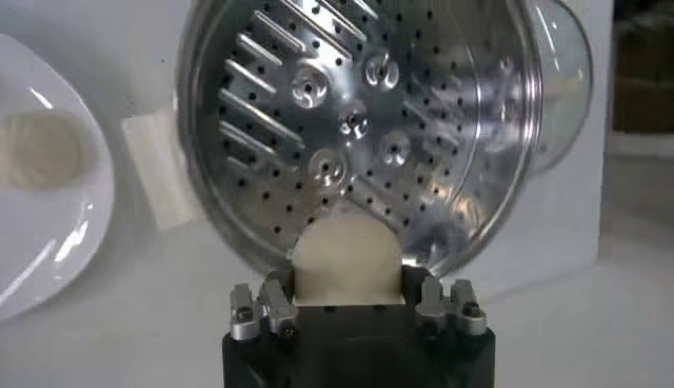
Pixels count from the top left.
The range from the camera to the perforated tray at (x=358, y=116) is 34 cm.
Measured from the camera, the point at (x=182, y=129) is 22 cm away.
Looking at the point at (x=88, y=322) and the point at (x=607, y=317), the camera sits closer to the point at (x=88, y=322).
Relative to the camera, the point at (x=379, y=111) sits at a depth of 34 cm.
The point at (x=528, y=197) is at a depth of 62 cm.
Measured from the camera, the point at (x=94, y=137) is 37 cm away.
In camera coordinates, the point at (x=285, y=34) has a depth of 30 cm.
